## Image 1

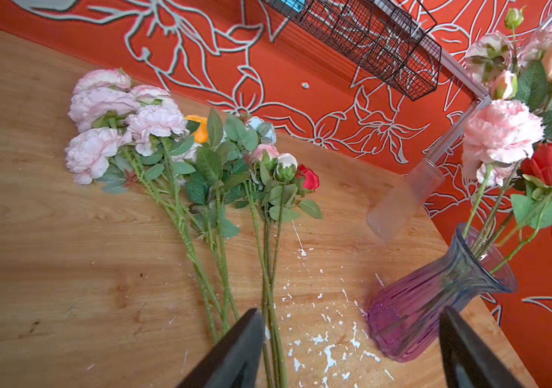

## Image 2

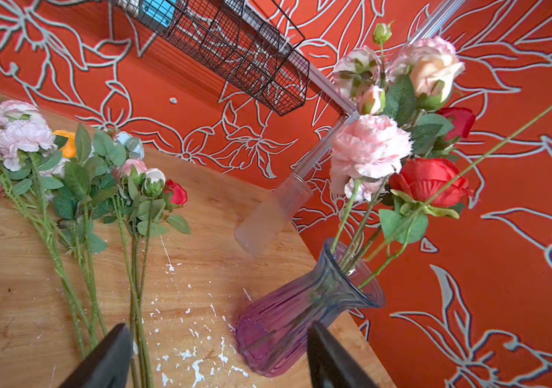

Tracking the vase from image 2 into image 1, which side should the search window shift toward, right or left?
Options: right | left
right
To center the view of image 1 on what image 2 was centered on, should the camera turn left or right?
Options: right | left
right
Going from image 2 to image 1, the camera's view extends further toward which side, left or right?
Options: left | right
left
